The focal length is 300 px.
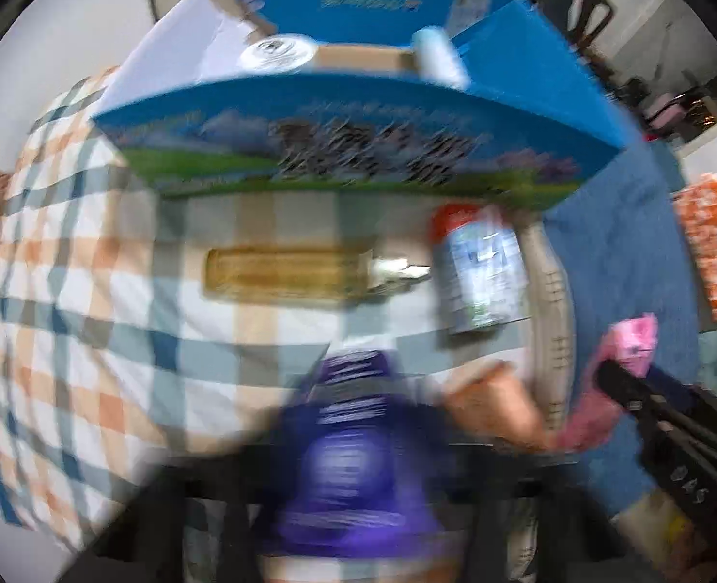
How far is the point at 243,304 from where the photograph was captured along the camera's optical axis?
7.84 inches

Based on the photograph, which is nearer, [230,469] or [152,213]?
[230,469]

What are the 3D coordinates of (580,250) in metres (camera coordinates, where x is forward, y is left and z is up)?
(0.205, -0.192, 0.037)

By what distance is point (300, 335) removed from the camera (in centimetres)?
19.7

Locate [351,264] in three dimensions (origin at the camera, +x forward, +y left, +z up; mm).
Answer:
(201, 5, 18)

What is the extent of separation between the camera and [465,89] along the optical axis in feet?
0.36

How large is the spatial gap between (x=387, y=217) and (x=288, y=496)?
0.605 feet

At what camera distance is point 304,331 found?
0.647 ft

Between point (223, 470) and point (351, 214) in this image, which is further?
point (351, 214)

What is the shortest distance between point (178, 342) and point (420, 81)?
22.9 cm

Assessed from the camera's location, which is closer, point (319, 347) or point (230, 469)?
point (230, 469)

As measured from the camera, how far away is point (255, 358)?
0.19 meters

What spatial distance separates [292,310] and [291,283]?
0.02 m

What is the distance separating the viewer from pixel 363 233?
20.8 cm

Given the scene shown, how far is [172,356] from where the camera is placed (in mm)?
194

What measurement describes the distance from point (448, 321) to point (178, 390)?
0.21m

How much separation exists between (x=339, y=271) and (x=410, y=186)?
8.0 centimetres

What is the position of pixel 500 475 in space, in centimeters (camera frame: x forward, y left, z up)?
(6.1, -3.7, -4.7)

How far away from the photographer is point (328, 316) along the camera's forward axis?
0.20m

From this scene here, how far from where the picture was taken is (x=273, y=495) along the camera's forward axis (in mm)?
66

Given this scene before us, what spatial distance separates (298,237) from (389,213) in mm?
67
